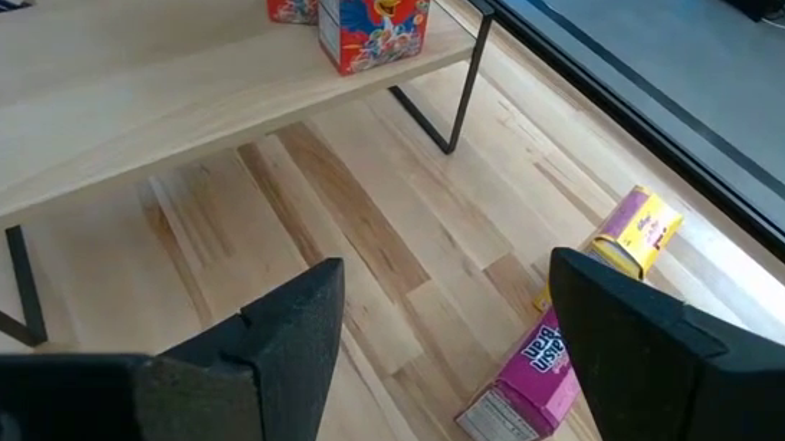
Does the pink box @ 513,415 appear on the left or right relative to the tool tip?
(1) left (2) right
2
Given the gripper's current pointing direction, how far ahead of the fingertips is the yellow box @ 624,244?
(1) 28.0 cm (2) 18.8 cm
2
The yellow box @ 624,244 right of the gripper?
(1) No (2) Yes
2
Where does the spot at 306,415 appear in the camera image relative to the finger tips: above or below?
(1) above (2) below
2
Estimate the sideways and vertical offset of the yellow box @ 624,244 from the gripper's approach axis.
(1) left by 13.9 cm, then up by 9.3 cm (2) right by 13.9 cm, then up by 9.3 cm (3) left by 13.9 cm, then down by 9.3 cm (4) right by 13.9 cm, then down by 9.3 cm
4
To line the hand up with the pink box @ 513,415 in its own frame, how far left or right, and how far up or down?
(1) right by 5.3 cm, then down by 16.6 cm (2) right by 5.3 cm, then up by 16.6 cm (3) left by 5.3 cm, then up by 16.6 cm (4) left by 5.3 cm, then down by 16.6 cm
1
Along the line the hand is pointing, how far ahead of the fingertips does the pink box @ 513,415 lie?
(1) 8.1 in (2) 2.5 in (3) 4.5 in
3
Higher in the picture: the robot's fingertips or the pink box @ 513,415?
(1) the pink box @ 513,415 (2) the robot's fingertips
2
